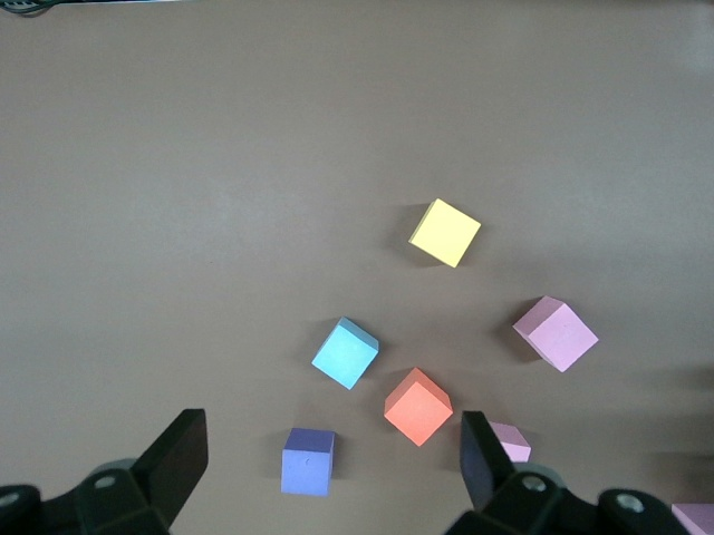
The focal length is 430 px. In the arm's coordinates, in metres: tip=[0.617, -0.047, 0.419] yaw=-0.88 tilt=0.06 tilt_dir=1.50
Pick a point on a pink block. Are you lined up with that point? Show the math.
Pink block: at (551, 328)
Spot straight below the gripper: (367, 303)
Error right in the picture ≈ 0.223 m
Error up in the picture ≈ -0.026 m
Picture right, in the arm's axes = (cos(yaw), sin(yaw)) = (cos(-0.88), sin(-0.88)) = (0.637, -0.771)
Picture up, in the arm's axes = (-sin(yaw), cos(yaw)) = (0.771, 0.637)
Move = error right × picture right + error up × picture up = 0.223 × (0.637, -0.771) + (-0.026) × (0.771, 0.637) = (0.122, -0.188) m
New position = tip + move = (0.617, -0.047) + (0.122, -0.188) = (0.739, -0.235) m
Distance to move = √(0.122² + (-0.188)²) = 0.224 m
Lined up (within 0.02 m)? 0.224 ≥ 0.02, so no
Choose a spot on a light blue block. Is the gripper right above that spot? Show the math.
Light blue block: at (350, 348)
Spot straight below the gripper: (367, 303)
Error right in the picture ≈ -0.020 m
Error up in the picture ≈ -0.049 m
Picture right, in the arm's axes = (cos(yaw), sin(yaw)) = (cos(-0.88), sin(-0.88)) = (0.637, -0.771)
Picture up, in the arm's axes = (-sin(yaw), cos(yaw)) = (0.771, 0.637)
Move = error right × picture right + error up × picture up = -0.020 × (0.637, -0.771) + (-0.049) × (0.771, 0.637) = (-0.051, -0.016) m
New position = tip + move = (0.617, -0.047) + (-0.051, -0.016) = (0.566, -0.063) m
Distance to move = √((-0.051)² + (-0.016)²) = 0.053 m
Lined up (within 0.02 m)? 0.053 ≥ 0.02, so no
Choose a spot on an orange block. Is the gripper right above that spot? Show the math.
Orange block: at (417, 407)
Spot straight below the gripper: (367, 303)
Error right in the picture ≈ 0.062 m
Error up in the picture ≈ -0.124 m
Picture right, in the arm's axes = (cos(yaw), sin(yaw)) = (cos(-0.88), sin(-0.88)) = (0.637, -0.771)
Picture up, in the arm's axes = (-sin(yaw), cos(yaw)) = (0.771, 0.637)
Move = error right × picture right + error up × picture up = 0.062 × (0.637, -0.771) + (-0.124) × (0.771, 0.637) = (-0.056, -0.127) m
New position = tip + move = (0.617, -0.047) + (-0.056, -0.127) = (0.561, -0.174) m
Distance to move = √((-0.056)² + (-0.127)²) = 0.139 m
Lined up (within 0.02 m)? 0.139 ≥ 0.02, so no
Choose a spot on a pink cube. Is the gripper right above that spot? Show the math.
Pink cube: at (517, 446)
Spot straight below the gripper: (367, 303)
Error right in the picture ≈ 0.185 m
Error up in the picture ≈ -0.175 m
Picture right, in the arm's axes = (cos(yaw), sin(yaw)) = (cos(-0.88), sin(-0.88)) = (0.637, -0.771)
Picture up, in the arm's axes = (-sin(yaw), cos(yaw)) = (0.771, 0.637)
Move = error right × picture right + error up × picture up = 0.185 × (0.637, -0.771) + (-0.175) × (0.771, 0.637) = (-0.017, -0.254) m
New position = tip + move = (0.617, -0.047) + (-0.017, -0.254) = (0.600, -0.301) m
Distance to move = √((-0.017)² + (-0.254)²) = 0.255 m
Lined up (within 0.02 m)? 0.255 ≥ 0.02, so no
